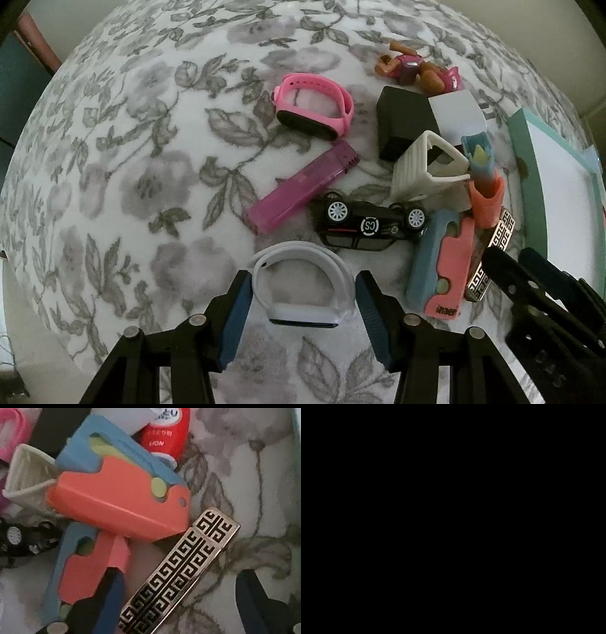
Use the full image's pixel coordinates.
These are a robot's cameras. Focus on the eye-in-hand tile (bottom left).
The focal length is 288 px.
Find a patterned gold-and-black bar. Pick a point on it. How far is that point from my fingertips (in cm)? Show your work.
Where the fingertips would meet: pixel (180, 578), depth ~ 12.9 cm
Patterned gold-and-black bar: pixel (179, 576), depth ~ 13.4 cm
Forward = object depth - fingertip depth = 13.4 - 12.9 = 0.5 cm
Right of the fingertips ~ 0.0 cm
Down from the fingertips ~ 0.0 cm
Straight-line distance = sqrt(forward**2 + right**2 + down**2) = sqrt(0.5**2 + 0.0**2 + 0.0**2) = 0.5 cm
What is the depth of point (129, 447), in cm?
13.7
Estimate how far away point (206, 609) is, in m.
0.14
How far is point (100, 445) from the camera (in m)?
0.13
